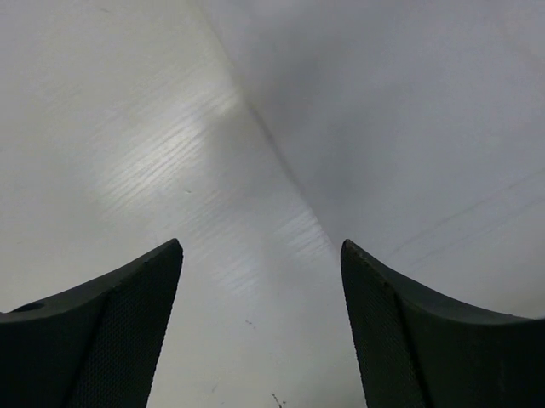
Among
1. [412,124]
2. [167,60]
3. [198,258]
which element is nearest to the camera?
[167,60]

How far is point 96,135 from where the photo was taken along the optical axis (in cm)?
23.5

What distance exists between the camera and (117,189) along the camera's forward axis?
0.248m

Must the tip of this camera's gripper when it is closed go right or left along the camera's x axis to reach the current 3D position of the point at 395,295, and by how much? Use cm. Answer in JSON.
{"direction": "right", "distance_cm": 3.7}

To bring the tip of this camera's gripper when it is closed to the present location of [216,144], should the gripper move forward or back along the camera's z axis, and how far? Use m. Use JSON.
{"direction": "forward", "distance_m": 0.092}

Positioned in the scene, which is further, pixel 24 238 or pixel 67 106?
pixel 24 238

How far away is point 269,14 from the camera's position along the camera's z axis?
217 mm

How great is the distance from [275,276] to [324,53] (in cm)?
17.3

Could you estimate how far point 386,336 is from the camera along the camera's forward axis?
0.088 metres

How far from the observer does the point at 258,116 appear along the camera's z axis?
0.778 ft

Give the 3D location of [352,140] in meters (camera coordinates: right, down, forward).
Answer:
(0.059, -0.049, 0.246)

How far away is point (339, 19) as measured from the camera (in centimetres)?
22.0

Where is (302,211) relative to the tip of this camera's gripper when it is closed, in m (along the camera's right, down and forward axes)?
(0.030, -0.013, 0.112)

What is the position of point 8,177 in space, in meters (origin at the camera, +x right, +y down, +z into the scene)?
(-0.192, -0.022, 0.240)

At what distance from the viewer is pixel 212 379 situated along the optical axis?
12.11 inches

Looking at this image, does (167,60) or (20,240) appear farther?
(20,240)

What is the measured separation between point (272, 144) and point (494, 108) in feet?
0.546

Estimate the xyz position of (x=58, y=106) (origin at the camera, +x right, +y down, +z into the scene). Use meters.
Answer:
(-0.147, -0.069, 0.228)

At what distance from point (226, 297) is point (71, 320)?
22.0cm

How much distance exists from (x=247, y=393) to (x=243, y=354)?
0.152 feet

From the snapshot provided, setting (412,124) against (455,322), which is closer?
(455,322)

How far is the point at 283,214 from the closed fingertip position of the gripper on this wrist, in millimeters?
113

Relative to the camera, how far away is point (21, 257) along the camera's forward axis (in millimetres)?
260

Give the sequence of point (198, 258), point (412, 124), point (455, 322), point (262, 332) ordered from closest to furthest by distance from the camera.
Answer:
point (455, 322)
point (412, 124)
point (198, 258)
point (262, 332)

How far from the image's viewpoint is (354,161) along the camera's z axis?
0.251 m

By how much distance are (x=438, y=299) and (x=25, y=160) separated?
0.898ft

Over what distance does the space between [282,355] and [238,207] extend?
147 millimetres
